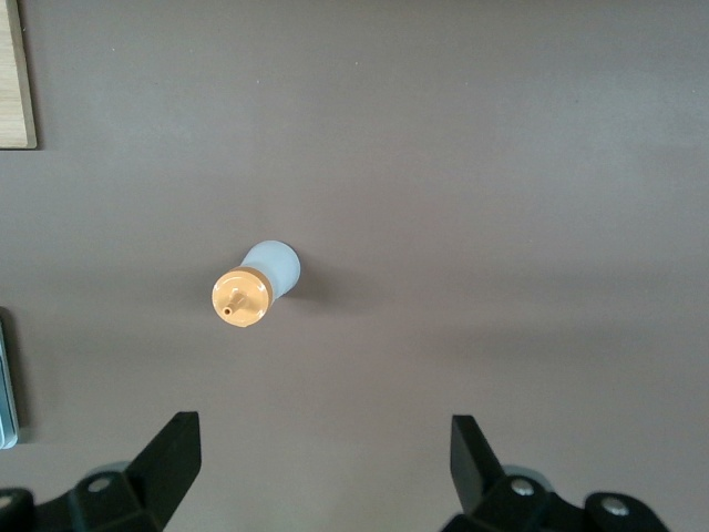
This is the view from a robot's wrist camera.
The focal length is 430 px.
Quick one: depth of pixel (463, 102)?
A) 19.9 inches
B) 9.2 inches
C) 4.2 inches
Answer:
A) 19.9 inches
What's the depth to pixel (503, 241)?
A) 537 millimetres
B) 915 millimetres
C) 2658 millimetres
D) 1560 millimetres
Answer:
A) 537 millimetres
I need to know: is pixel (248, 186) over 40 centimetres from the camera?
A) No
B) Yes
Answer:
B) Yes
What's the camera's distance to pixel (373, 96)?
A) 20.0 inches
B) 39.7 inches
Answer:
A) 20.0 inches
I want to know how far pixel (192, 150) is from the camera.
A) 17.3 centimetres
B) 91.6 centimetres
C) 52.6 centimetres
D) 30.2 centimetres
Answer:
C) 52.6 centimetres
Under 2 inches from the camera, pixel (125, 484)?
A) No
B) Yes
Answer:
A) No
